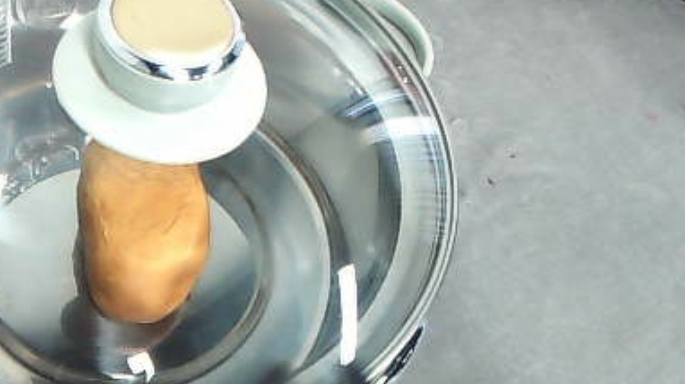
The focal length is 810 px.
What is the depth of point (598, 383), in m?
0.461
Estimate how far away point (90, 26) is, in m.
0.267
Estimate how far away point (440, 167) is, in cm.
33.5
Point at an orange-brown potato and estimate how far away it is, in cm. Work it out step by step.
Position in the image: (146, 219)
Opposite edges: (81, 232), (208, 232)
Apparent size = 208 - 81 = 127 px
Real size ≈ 5.1 cm
Distance from the camera = focal length · real size / apparent size = 810 · 5.1 / 127 = 32.5 cm
